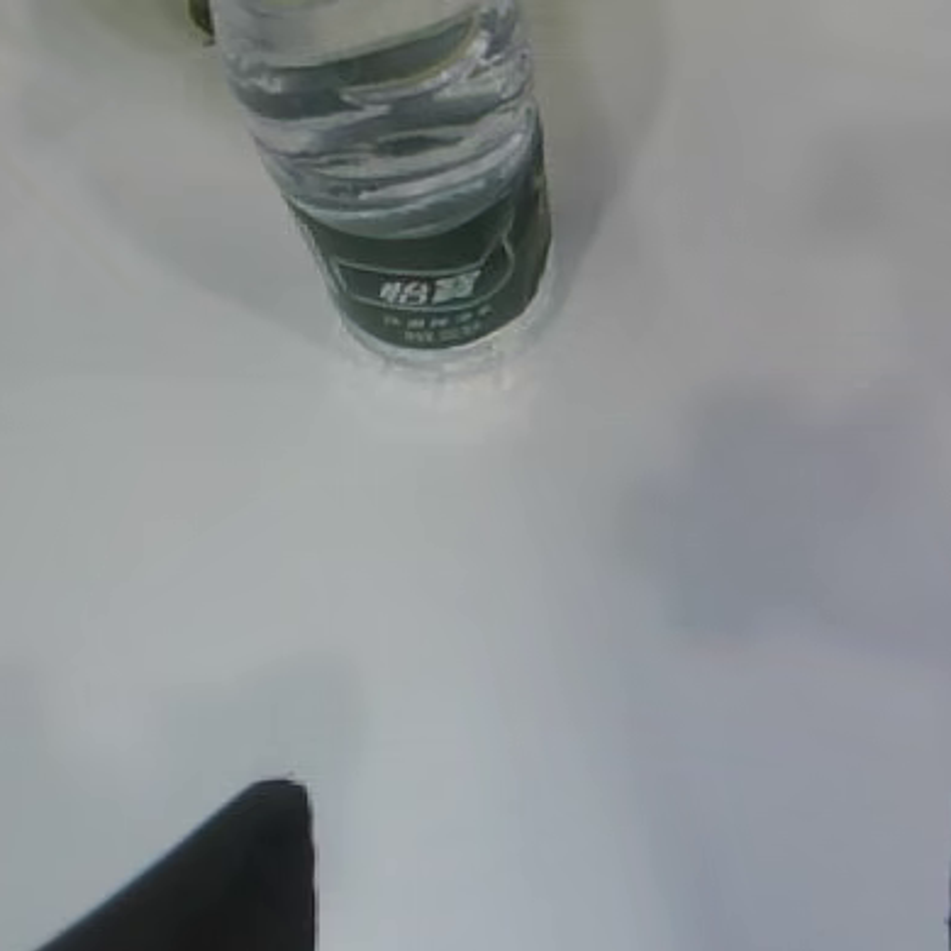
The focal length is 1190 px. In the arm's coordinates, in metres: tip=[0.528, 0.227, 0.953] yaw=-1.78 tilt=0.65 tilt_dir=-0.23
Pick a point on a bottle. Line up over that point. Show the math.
Bottle: pixel (386, 108)
Where the gripper would land: (613, 882)
Error right in the picture: about -0.045 m
Error up in the picture: about 0.138 m
Picture right, in the arm's axes = (cos(yaw), sin(yaw)) = (cos(-1.78), sin(-1.78)) = (-0.208, -0.978)
Picture up, in the arm's axes = (-sin(yaw), cos(yaw)) = (0.978, -0.208)
Move = error right * picture right + error up * picture up = -0.045 * (-0.208, -0.978) + 0.138 * (0.978, -0.208) = (0.144, 0.015) m
Goal = tip + move = (0.528, 0.227) + (0.144, 0.015) = (0.672, 0.242) m
Length of the move = sqrt(0.144^2 + 0.015^2) = 0.145 m
Lined up to begin with (within 0.02 m)? 0.145 >= 0.02, so no
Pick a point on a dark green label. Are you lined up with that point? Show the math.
Dark green label: pixel (425, 291)
Where the gripper would land: (613, 882)
Error right in the picture: about -0.045 m
Error up in the picture: about 0.130 m
Picture right, in the arm's axes = (cos(yaw), sin(yaw)) = (cos(-1.78), sin(-1.78)) = (-0.208, -0.978)
Picture up, in the arm's axes = (-sin(yaw), cos(yaw)) = (0.978, -0.208)
Move = error right * picture right + error up * picture up = -0.045 * (-0.208, -0.978) + 0.130 * (0.978, -0.208) = (0.137, 0.017) m
Goal = tip + move = (0.528, 0.227) + (0.137, 0.017) = (0.665, 0.244) m
Length of the move = sqrt(0.137^2 + 0.017^2) = 0.138 m
Lined up (within 0.02 m)? 0.138 >= 0.02, so no
